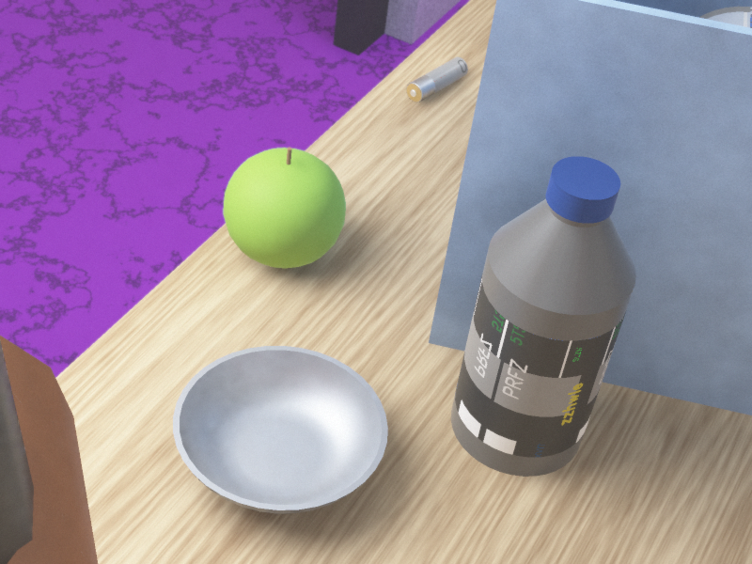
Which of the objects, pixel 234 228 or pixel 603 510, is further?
pixel 234 228

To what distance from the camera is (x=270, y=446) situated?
622mm

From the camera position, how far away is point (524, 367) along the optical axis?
58.1 cm

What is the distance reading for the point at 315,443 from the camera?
62.6 centimetres

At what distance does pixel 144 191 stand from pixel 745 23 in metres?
1.489

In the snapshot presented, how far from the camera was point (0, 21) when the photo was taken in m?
2.428

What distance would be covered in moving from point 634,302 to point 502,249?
0.107 m

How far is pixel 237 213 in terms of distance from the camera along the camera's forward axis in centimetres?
68.8

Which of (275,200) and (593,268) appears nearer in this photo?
(593,268)

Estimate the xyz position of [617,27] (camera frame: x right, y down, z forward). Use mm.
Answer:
(103, -109, 545)

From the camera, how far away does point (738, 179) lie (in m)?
0.583

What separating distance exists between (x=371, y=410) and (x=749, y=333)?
195 millimetres

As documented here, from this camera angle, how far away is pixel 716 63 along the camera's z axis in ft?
1.794

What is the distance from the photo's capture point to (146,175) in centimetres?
213.8

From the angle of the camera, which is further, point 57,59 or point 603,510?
point 57,59

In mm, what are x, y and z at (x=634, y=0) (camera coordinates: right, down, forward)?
(165, -180, 812)

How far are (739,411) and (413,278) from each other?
193mm
